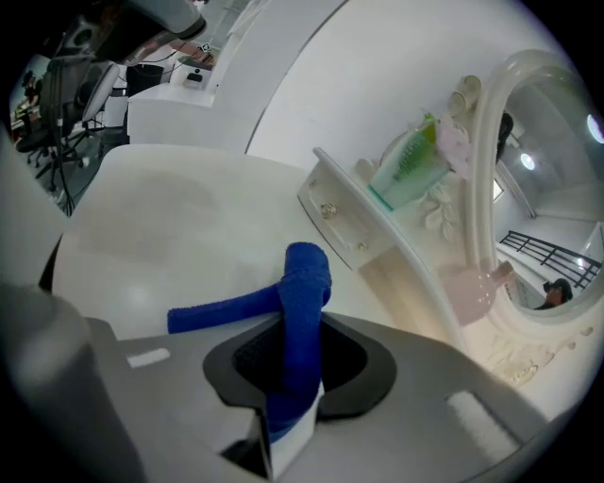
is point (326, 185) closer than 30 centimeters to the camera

Yes

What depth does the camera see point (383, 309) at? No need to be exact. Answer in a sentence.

The estimated depth of point (383, 309) from the camera is 19 centimeters.

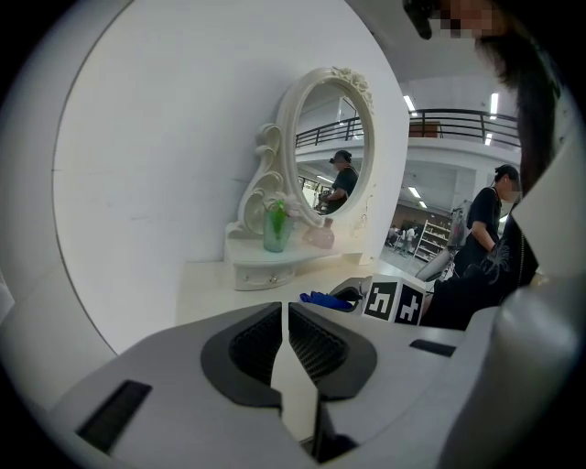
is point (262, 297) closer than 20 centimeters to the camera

No

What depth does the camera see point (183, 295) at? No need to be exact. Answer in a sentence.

The estimated depth of point (183, 295) from the camera is 24 centimeters.

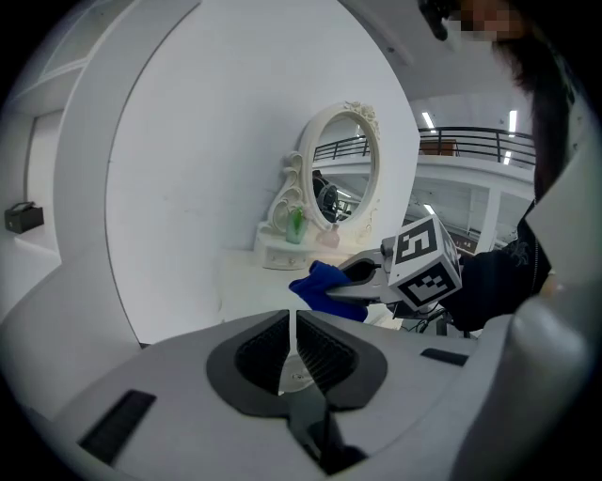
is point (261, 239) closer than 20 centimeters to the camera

No

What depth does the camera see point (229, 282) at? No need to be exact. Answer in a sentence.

The estimated depth of point (229, 282) from the camera is 34 centimeters.

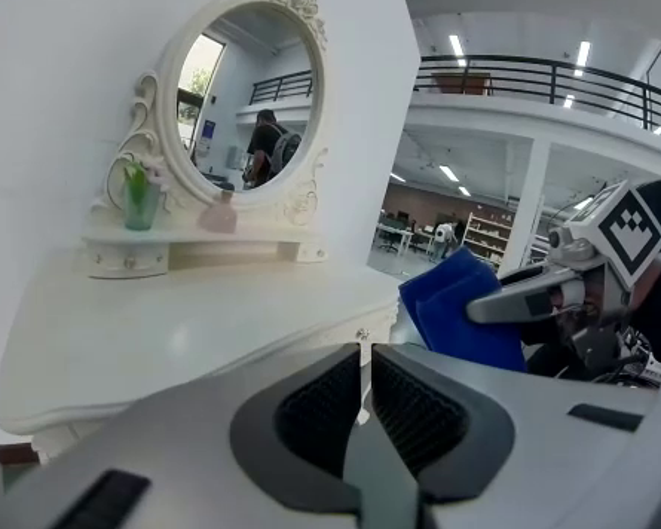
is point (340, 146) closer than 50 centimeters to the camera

No

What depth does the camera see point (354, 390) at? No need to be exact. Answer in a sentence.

The estimated depth of point (354, 390) from the camera is 10 centimeters.

